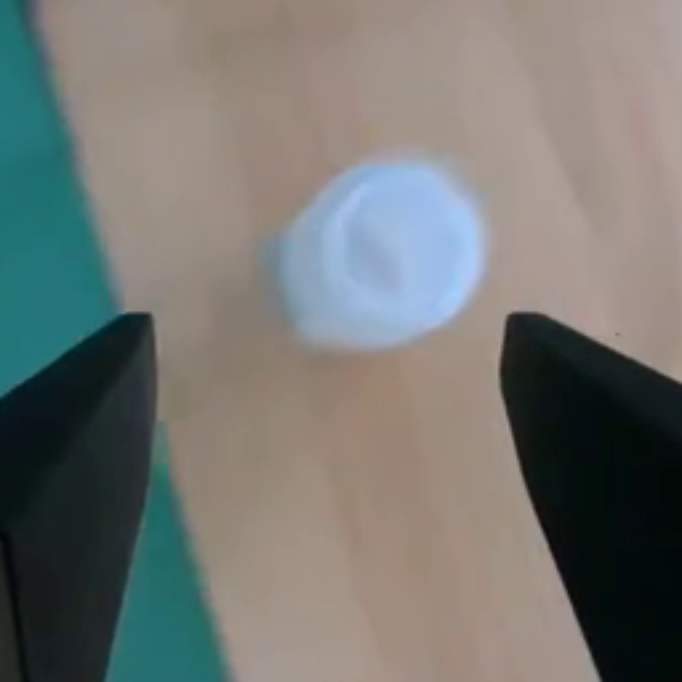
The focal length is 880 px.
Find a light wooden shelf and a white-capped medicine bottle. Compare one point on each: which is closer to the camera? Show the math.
Light wooden shelf: at (568, 89), depth ≈ 22.2 cm
White-capped medicine bottle: at (379, 254), depth ≈ 15.3 cm
Depths: 15.3 < 22.2
Closer: white-capped medicine bottle
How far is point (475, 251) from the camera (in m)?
0.155
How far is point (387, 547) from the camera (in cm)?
19.5
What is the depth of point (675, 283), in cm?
21.3
